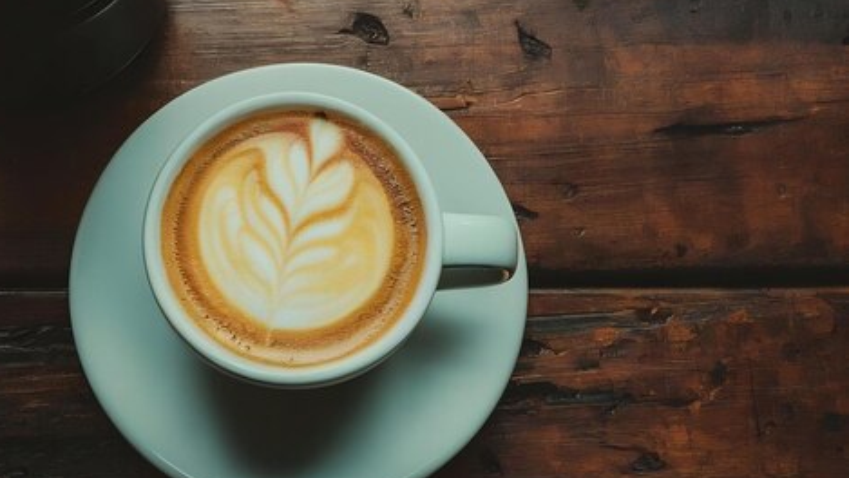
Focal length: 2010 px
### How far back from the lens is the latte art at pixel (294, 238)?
Somewhere near 26.0 inches.

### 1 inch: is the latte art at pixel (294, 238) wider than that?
yes

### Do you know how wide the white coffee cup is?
About 3.6 inches.

